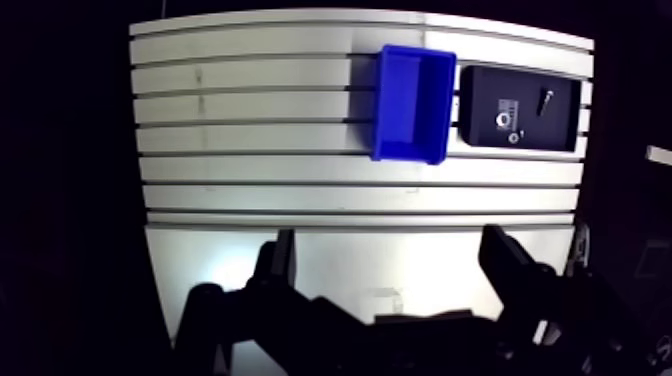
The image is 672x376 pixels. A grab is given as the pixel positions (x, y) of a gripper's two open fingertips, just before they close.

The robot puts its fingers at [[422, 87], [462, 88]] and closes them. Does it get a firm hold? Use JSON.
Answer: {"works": true}

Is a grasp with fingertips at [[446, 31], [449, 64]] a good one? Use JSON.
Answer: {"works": false, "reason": "finger_hits_object"}

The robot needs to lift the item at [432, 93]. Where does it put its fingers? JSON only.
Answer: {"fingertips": [[363, 98], [394, 98]]}

